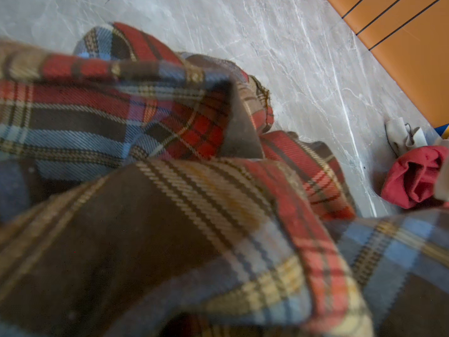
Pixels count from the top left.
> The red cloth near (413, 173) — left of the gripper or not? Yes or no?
No
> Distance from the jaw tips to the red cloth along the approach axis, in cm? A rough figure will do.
The red cloth is 15 cm ahead.
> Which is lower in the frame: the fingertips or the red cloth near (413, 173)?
In the frame, the fingertips appear lower than the red cloth near (413, 173).
